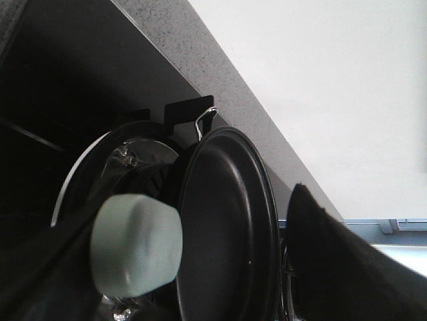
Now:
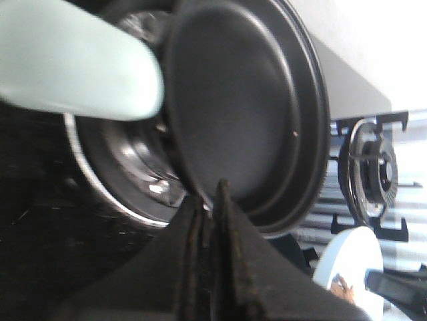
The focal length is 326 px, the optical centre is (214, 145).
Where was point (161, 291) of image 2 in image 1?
on the gripper
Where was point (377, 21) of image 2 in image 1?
[307, 148]
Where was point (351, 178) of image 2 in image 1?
[284, 292]
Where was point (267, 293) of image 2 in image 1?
on the gripper
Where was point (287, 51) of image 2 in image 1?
[250, 189]
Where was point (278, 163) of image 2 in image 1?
[236, 294]
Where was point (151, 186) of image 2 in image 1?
[114, 316]
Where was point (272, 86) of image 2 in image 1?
[236, 218]
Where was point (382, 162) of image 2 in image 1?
hidden
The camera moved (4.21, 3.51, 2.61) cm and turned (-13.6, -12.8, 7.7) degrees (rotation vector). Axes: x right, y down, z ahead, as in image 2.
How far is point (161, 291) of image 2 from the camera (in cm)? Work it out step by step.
In image 1: it moves with the camera, so can't triangulate
Depth by eye ≈ 6.2 cm
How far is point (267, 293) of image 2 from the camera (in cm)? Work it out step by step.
In image 1: it moves with the camera, so can't triangulate
Depth by eye ≈ 6.2 cm
